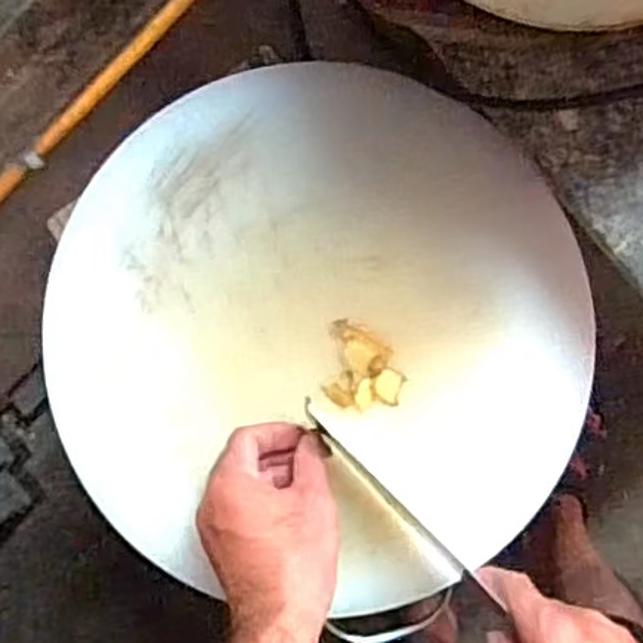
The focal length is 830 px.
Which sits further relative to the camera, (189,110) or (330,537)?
(189,110)

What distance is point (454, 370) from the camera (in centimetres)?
59.4

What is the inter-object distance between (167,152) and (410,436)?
259 mm

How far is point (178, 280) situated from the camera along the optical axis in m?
0.57

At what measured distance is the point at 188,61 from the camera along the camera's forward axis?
2.940ft

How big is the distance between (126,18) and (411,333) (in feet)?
1.08

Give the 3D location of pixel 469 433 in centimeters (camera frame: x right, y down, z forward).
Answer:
(10.3, 7.7, 59.1)

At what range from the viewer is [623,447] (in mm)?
1246

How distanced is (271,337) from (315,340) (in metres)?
0.03

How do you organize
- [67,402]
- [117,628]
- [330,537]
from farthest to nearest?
[117,628] > [67,402] > [330,537]

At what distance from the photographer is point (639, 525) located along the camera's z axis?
1.25 meters

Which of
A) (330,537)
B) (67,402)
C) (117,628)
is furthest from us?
(117,628)

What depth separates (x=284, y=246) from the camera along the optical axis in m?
0.58

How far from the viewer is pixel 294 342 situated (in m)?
0.58

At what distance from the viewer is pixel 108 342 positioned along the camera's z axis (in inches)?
22.28

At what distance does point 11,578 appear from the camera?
4.417ft

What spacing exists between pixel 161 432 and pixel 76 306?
4.05 inches

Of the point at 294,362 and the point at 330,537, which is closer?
the point at 330,537

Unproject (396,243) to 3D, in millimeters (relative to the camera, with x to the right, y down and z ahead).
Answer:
(53, -56, 586)

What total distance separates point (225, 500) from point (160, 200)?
213mm

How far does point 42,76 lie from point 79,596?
0.99 m

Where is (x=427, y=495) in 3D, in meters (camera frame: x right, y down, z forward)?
(0.073, 0.119, 0.586)
